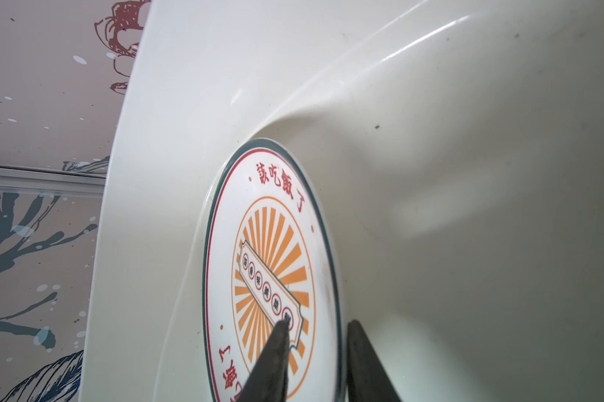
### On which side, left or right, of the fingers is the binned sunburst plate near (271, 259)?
From what I can see, left.

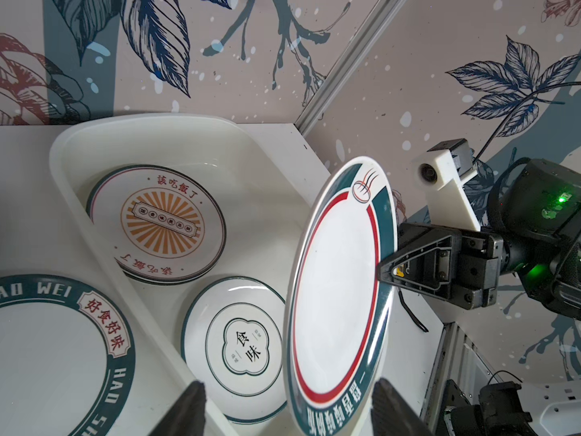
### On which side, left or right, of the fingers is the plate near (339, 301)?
From what I can see, right.

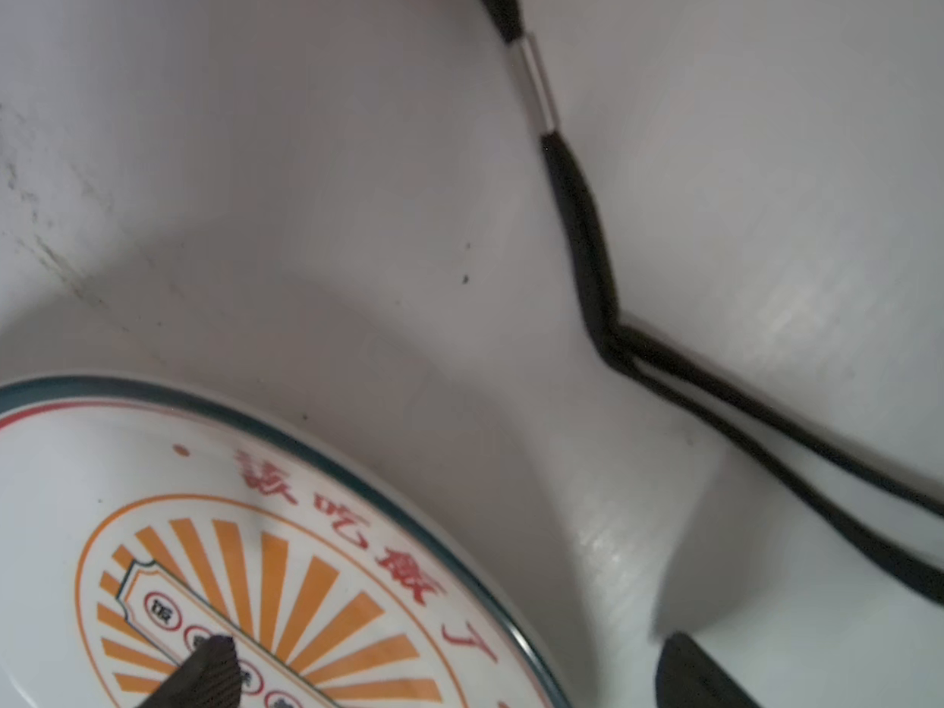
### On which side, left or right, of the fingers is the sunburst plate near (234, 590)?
From what I can see, left.

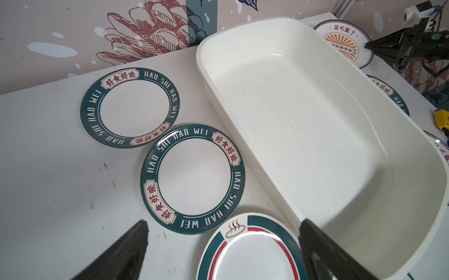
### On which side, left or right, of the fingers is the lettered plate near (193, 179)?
From what I can see, left.

